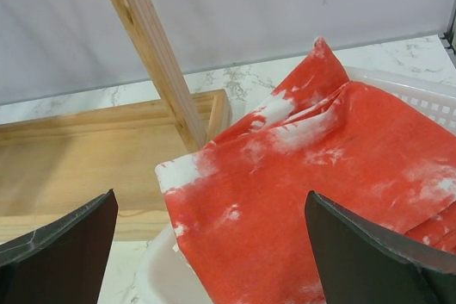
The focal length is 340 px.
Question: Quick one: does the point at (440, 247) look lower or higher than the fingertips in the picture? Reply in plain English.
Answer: The point at (440, 247) is lower in the picture.

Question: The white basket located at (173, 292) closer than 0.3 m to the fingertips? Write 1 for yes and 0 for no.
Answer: 1

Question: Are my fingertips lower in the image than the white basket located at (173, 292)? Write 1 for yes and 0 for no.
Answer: 0.

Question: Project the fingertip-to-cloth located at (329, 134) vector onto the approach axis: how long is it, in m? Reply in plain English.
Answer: The cloth located at (329, 134) is 0.15 m ahead.

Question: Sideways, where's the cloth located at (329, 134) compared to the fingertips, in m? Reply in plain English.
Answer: Just about 0.12 m to the right.

